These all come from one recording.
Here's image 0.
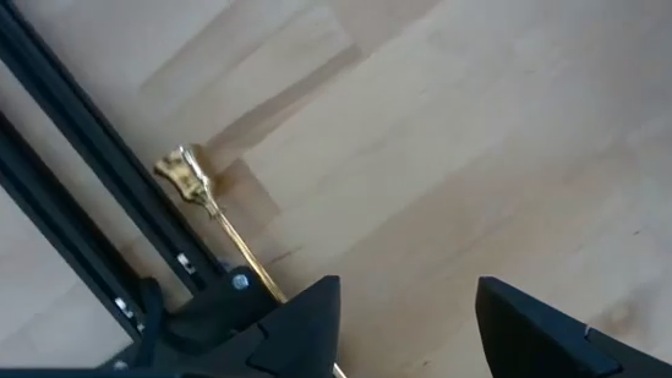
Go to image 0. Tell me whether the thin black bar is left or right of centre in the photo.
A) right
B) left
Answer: B) left
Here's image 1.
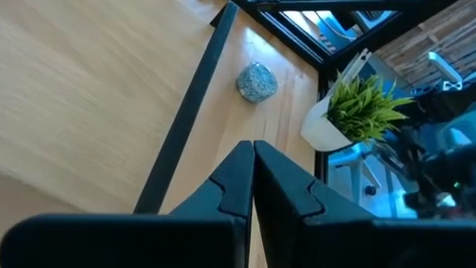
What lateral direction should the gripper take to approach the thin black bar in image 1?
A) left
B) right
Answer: A) left
